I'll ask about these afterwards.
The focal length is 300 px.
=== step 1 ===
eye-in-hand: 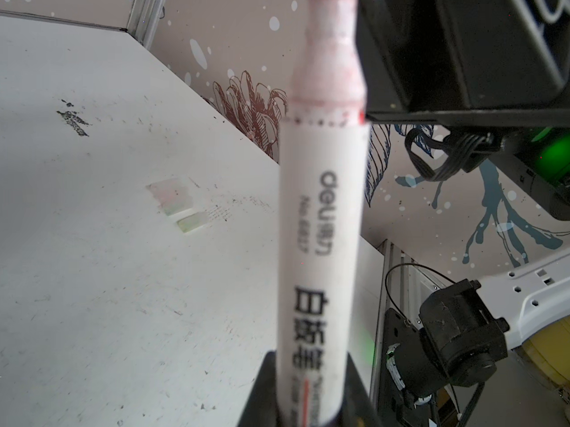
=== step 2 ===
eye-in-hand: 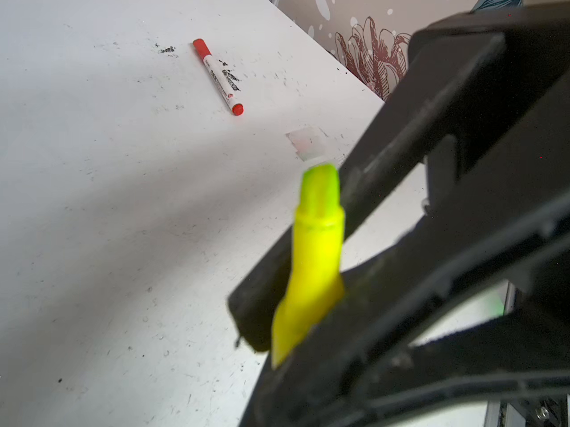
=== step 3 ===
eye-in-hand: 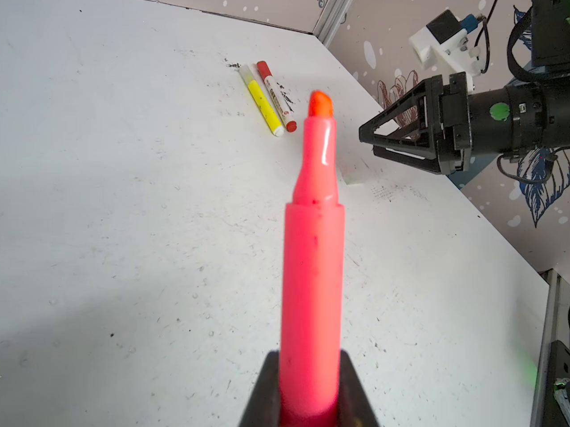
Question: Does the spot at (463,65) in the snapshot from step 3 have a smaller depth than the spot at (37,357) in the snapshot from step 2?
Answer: nope

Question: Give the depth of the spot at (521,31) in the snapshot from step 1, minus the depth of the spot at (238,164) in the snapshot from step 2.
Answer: -11.8 inches

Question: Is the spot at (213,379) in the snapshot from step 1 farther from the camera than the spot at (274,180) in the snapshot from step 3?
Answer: nope

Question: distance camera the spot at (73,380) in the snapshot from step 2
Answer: approximately 8.3 inches

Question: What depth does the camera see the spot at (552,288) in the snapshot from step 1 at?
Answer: approximately 11.6 inches

